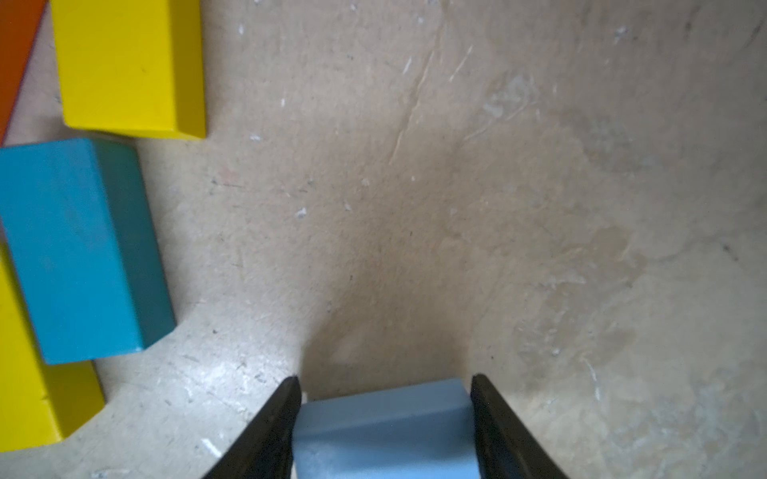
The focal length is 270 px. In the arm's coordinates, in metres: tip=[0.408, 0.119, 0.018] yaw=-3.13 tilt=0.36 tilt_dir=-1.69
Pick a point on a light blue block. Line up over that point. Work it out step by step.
Light blue block: pixel (384, 432)
Going straight down, the gripper lands at: (383, 392)
Offset right in the image ≈ 0.000 m
Offset up in the image ≈ -0.004 m
Image right, in the arm's axes = (cos(yaw), sin(yaw)) = (cos(-3.13), sin(-3.13)) = (-1.000, -0.012)
Image up, in the arm's axes = (-sin(yaw), cos(yaw)) = (0.012, -1.000)
Move = offset right × image right + offset up × image up = 0.000 × (-1.000, -0.012) + (-0.004) × (0.012, -1.000) = (0.000, 0.004) m
Goal = tip + move = (0.408, 0.119) + (0.000, 0.004) = (0.408, 0.123) m
Distance to move = √(0.000² + 0.004²) = 0.004 m
Lined up before moving (within 0.02 m)? 0.004 < 0.02, so yes
